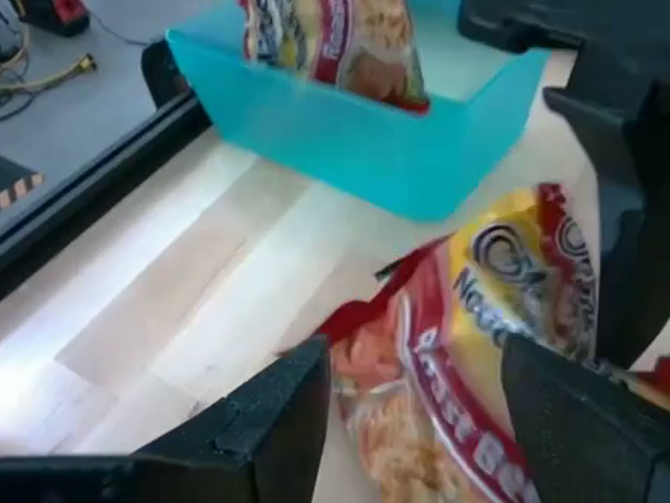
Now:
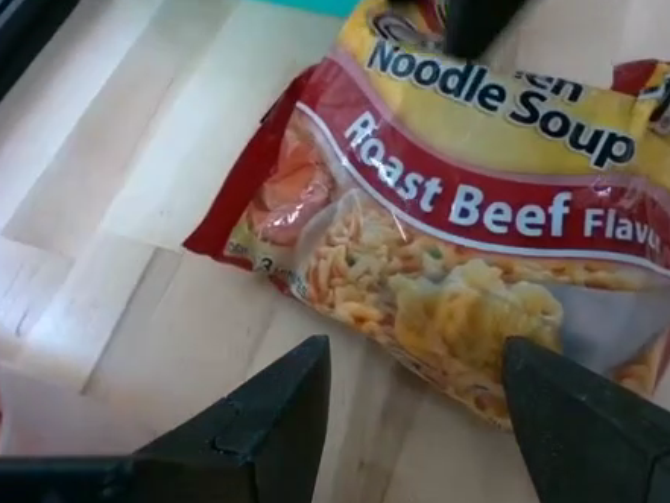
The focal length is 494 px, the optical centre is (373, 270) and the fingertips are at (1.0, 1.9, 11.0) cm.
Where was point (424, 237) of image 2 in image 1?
[450, 461]
